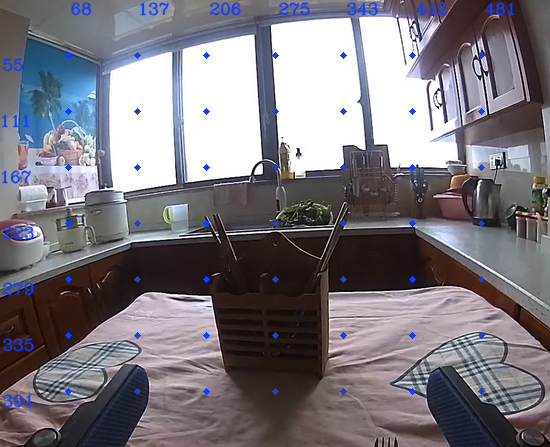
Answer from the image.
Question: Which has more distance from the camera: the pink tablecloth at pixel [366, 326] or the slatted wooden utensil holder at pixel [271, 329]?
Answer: pink tablecloth

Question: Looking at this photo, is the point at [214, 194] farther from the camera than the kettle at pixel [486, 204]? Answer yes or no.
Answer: yes

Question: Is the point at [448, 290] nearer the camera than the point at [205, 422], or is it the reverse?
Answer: point at [205, 422]

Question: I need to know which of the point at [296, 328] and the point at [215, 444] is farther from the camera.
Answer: point at [296, 328]

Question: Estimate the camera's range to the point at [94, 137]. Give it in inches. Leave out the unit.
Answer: 91.9

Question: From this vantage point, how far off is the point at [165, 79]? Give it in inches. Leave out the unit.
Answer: 91.9

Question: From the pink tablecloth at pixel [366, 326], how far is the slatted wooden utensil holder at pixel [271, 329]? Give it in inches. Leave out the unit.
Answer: 8.3

